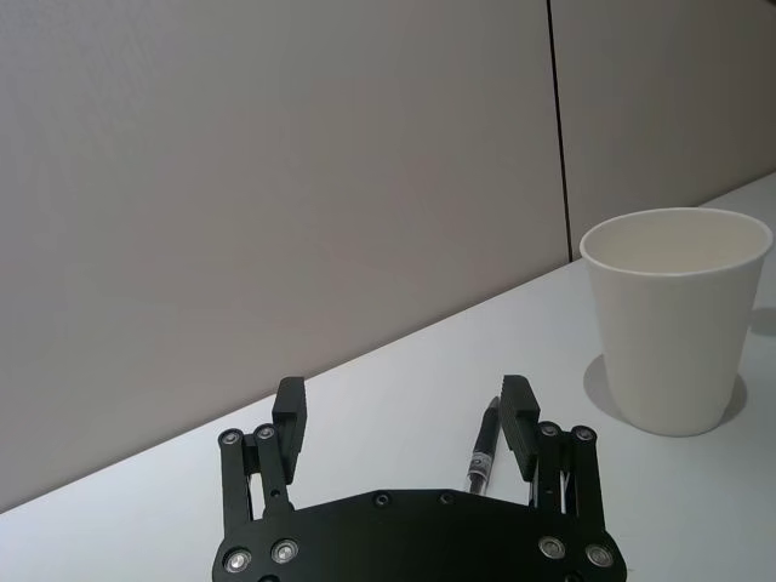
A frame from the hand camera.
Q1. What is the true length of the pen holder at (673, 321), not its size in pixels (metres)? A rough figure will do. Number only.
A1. 0.13

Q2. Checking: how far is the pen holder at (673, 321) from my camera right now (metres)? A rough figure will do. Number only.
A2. 0.22

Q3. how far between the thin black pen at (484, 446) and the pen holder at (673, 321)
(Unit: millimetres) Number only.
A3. 130

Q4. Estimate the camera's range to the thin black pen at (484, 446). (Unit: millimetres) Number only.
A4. 292

